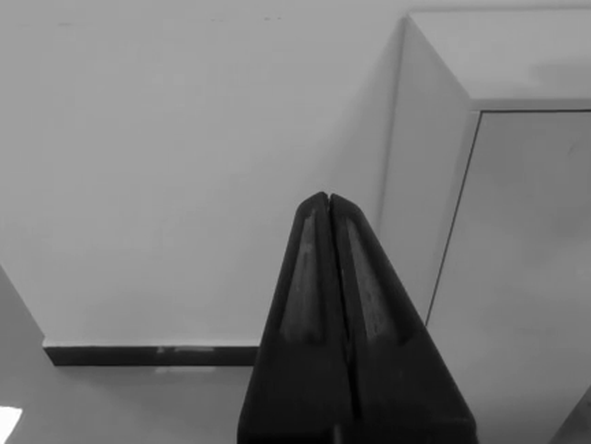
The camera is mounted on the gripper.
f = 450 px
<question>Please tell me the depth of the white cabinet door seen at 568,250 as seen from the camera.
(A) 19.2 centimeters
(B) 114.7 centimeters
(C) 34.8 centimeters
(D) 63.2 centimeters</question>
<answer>C</answer>
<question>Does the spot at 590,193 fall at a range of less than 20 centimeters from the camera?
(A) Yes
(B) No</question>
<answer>B</answer>
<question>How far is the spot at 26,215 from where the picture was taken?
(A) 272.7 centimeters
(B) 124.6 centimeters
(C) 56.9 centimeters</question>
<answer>C</answer>
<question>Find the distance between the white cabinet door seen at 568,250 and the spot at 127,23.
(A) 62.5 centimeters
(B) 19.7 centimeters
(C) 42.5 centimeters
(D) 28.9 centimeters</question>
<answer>C</answer>
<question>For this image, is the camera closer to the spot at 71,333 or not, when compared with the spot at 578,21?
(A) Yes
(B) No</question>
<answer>B</answer>
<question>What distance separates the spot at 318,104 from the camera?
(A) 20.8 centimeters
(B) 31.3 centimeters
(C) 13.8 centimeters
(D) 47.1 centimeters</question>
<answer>D</answer>
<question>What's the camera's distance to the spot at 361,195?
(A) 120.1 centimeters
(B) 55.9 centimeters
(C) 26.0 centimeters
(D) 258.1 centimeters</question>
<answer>B</answer>
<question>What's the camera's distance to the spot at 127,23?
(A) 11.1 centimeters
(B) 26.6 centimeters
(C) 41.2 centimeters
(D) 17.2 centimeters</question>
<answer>C</answer>
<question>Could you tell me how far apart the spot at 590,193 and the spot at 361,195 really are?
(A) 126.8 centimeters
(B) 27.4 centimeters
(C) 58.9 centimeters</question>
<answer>B</answer>
